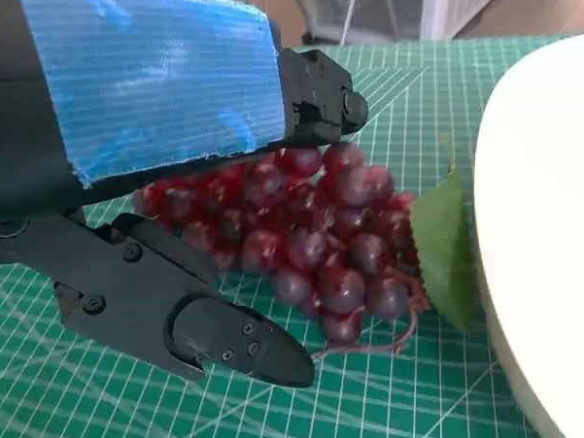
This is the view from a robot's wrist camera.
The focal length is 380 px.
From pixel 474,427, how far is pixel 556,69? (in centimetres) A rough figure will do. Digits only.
17
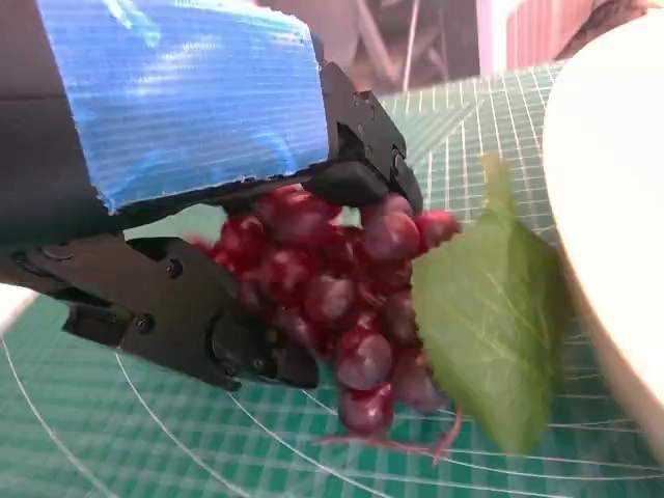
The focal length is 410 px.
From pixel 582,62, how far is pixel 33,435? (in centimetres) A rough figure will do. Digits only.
28
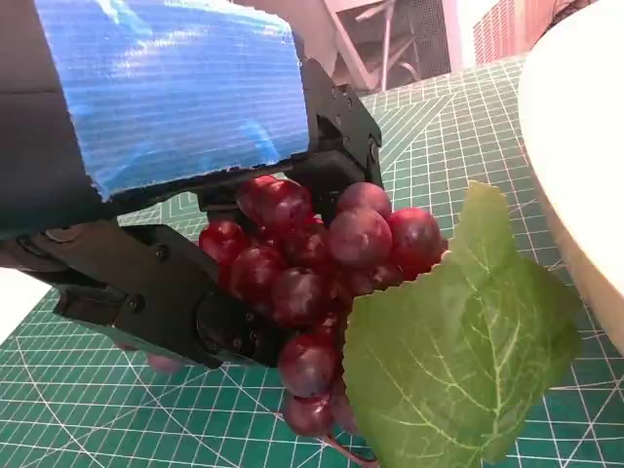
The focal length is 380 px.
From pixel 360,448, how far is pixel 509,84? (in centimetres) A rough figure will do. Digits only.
26
